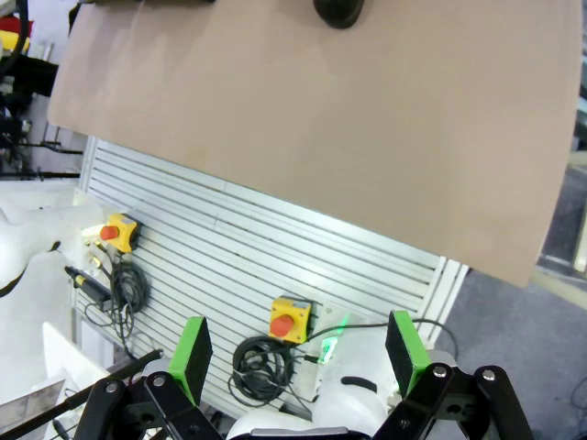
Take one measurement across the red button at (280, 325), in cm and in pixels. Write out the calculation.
True size: about 4.7 cm
Edges: (273, 333), (290, 316)
Size in the image = sqrt((290 - 273)^2 + (333 - 316)^2) = 24 px
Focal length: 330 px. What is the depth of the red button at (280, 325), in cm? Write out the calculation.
Distance from the camera = focal length * true size / size in the image = 330 * 4.7 / 24 = 64.6 cm
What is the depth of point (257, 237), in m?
0.708
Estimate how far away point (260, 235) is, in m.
0.705
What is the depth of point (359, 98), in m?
0.479
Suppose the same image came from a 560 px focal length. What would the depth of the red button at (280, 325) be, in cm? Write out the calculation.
Distance from the camera = focal length * true size / size in the image = 560 * 4.7 / 24 = 109.7 cm
